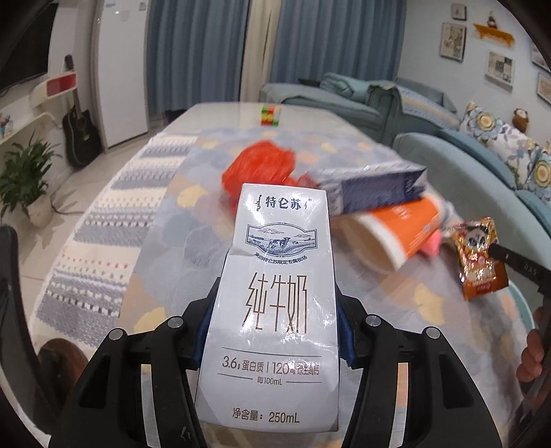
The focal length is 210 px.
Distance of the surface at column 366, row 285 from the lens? approximately 19.6 cm
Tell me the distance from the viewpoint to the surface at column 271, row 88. approximately 138.9 cm
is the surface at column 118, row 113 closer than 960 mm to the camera no
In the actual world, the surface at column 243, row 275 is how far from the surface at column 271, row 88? approximately 170.0 cm
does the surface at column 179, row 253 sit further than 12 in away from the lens no
